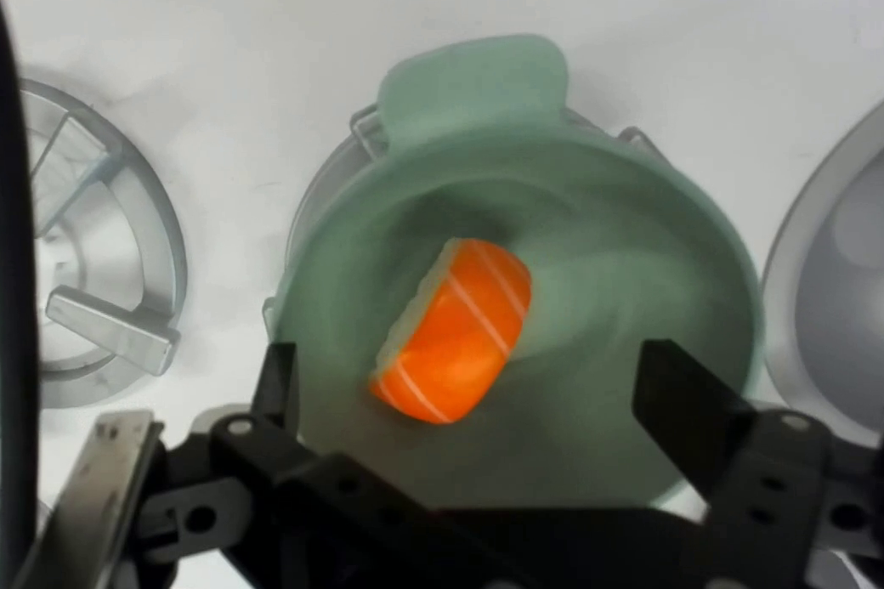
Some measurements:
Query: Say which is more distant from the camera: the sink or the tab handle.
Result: The sink.
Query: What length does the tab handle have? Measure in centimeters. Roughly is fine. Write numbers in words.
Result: Four centimetres.
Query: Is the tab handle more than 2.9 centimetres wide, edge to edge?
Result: No.
